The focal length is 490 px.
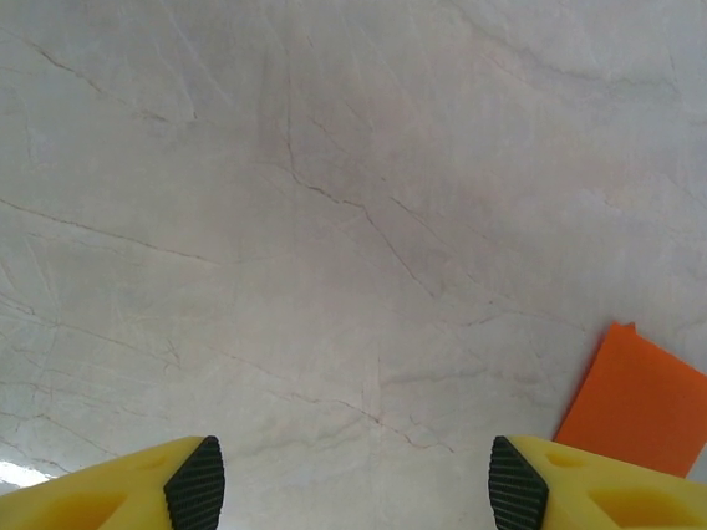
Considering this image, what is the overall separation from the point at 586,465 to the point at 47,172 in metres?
0.188

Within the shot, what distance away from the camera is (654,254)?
328 mm

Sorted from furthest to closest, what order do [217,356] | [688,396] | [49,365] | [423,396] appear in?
[688,396] → [423,396] → [217,356] → [49,365]

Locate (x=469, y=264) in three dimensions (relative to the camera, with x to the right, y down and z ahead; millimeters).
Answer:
(61, 0, 259)

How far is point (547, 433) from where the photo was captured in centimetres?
28.8

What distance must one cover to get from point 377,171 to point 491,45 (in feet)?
0.327

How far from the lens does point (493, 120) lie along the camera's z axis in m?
0.264

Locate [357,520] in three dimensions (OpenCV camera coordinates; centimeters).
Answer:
(0.2, 12.4, 23.2)

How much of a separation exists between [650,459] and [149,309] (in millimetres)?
337

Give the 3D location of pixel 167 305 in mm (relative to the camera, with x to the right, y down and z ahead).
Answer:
(-74, 16, 193)

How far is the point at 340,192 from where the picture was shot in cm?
22.5

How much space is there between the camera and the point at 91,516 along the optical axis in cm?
7.0

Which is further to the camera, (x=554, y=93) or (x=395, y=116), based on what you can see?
(x=554, y=93)

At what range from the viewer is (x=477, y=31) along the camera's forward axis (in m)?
0.258

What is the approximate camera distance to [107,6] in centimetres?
18.2

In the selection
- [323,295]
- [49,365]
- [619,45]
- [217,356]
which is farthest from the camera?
[619,45]

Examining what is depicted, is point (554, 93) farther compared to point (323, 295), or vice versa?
point (554, 93)

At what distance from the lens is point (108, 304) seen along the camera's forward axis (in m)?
0.184

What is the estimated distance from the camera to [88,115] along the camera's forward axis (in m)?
0.180

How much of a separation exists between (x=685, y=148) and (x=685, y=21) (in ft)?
0.278

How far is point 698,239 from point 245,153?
32.9 cm

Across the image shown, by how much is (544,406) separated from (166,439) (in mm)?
210
